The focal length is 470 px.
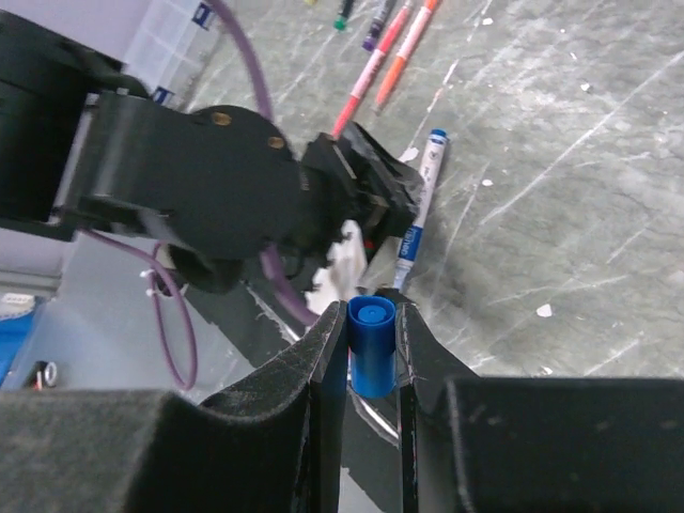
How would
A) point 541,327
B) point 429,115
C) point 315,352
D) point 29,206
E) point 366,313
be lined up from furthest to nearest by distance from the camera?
point 429,115, point 541,327, point 29,206, point 366,313, point 315,352

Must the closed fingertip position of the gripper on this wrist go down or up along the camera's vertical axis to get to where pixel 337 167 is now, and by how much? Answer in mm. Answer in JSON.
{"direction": "up", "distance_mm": 71}

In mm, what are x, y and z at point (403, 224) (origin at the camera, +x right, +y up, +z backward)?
(35, 18, -260)

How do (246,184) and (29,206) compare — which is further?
(29,206)

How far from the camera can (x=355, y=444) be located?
1.205 ft

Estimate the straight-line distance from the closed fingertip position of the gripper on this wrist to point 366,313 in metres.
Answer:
0.007

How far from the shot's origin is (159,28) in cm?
66.0

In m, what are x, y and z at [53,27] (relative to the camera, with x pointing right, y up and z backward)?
(-0.376, 0.302, -0.649)

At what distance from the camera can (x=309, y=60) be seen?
1.664 feet

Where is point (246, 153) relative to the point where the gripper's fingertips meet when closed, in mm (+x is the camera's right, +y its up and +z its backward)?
(-46, 56, -27)

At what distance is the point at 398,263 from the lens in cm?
37.1

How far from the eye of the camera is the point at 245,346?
0.472m

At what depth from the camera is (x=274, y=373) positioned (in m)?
0.090

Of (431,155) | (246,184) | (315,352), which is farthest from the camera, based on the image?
(431,155)

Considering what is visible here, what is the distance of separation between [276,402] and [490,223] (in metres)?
0.293

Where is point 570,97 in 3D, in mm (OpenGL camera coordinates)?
(163, 114, -314)

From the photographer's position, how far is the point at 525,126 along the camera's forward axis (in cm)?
33.2

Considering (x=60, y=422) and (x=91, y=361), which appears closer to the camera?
(x=60, y=422)

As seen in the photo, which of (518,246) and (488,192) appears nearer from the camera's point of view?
(518,246)

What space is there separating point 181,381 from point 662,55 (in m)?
0.527

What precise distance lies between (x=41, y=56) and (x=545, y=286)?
29.3 cm

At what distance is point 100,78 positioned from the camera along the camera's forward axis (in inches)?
8.40

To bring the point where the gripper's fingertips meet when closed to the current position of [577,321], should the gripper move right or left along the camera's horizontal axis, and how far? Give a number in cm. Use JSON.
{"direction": "right", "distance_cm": 14.0}

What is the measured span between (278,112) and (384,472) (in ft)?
1.246

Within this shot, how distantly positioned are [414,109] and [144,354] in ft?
1.411

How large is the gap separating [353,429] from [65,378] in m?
0.523

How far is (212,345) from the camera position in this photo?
0.509m
